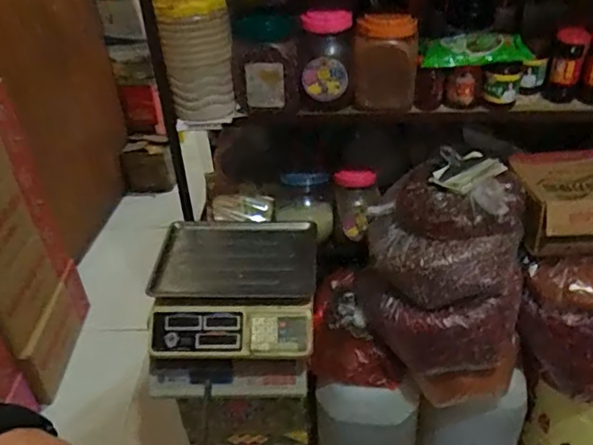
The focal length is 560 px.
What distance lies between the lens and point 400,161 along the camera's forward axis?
1381 millimetres

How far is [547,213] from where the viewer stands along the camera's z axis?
1065mm

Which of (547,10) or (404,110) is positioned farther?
(547,10)

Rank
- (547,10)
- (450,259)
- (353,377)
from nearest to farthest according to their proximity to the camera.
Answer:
1. (450,259)
2. (353,377)
3. (547,10)

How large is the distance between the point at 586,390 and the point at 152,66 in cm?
201.2

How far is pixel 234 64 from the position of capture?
1.167 m

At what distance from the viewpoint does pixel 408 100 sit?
3.980 ft

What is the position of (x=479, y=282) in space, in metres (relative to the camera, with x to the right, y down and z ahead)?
(0.340, 0.111, 1.029)

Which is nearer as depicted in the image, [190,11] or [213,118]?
[190,11]

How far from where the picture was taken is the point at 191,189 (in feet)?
8.919

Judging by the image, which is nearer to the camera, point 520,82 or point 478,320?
point 478,320

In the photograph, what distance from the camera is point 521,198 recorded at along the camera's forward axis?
1105mm

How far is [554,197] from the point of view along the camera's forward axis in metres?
1.100

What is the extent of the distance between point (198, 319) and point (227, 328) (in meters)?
0.060

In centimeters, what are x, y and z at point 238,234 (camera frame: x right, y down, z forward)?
(-12.9, 2.8, 126.5)

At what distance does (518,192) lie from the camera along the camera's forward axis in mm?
1105

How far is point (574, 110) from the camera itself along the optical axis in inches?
48.72

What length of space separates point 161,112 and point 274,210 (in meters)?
1.335

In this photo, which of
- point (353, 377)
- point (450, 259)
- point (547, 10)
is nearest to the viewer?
point (450, 259)

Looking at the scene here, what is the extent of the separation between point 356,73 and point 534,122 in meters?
0.455

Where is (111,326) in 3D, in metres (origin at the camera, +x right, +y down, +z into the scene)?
(-0.631, 0.354, 1.933)

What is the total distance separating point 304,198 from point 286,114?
258mm

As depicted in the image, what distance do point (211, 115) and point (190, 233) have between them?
0.267 metres
